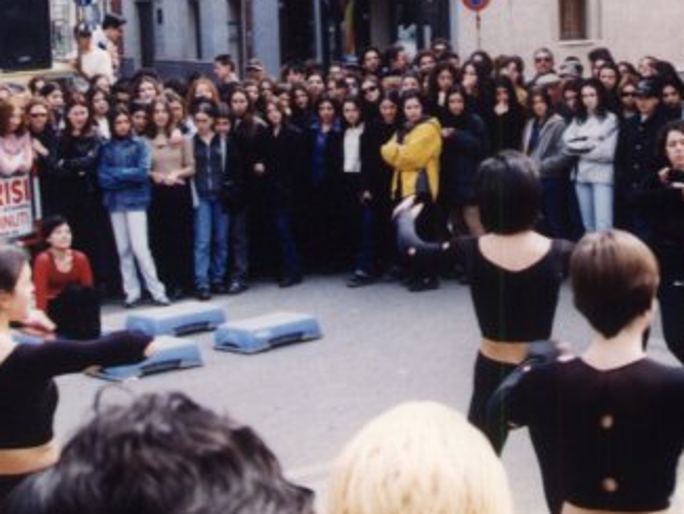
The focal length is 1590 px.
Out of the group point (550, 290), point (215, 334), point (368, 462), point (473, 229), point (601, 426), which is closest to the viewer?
point (368, 462)

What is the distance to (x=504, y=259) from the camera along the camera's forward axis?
624 cm

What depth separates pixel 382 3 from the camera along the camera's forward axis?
26.4 m

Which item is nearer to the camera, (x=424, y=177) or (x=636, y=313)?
(x=636, y=313)

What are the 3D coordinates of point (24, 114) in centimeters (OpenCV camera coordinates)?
(-278, -125, 1391)

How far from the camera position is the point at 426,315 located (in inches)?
511

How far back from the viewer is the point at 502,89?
14930mm

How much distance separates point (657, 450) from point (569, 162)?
32.2ft

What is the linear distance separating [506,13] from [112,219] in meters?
12.2

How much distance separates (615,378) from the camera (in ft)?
15.2

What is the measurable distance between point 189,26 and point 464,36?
12.3 meters

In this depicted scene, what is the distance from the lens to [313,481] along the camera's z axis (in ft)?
27.6

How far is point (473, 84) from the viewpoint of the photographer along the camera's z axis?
15.0 m

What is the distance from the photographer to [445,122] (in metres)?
14.7

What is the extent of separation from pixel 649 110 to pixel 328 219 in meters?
3.31

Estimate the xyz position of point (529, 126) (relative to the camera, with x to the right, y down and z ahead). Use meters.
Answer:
(1.76, -1.22, 14.83)

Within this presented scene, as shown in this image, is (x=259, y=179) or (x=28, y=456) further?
(x=259, y=179)

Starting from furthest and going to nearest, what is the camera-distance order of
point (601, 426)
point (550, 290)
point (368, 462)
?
point (550, 290) → point (601, 426) → point (368, 462)

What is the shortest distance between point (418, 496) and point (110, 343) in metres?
2.70

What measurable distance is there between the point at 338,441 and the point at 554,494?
4.33 metres

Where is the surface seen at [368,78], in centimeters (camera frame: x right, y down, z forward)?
(25, -172, 1529)

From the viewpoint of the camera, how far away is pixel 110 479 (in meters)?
2.24
